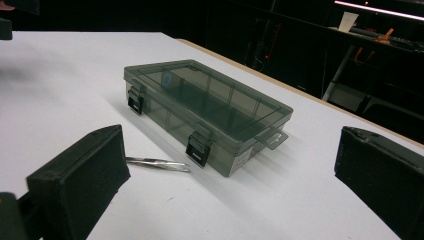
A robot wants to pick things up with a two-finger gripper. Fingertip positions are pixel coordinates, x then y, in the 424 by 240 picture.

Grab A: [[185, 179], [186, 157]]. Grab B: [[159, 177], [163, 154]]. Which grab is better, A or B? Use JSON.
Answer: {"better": "B", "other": "blocked"}

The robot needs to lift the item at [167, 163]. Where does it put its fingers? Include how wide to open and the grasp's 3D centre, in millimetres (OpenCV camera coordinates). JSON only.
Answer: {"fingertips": [[155, 175], [161, 155]], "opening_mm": 28, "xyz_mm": [-53, 46, 218]}

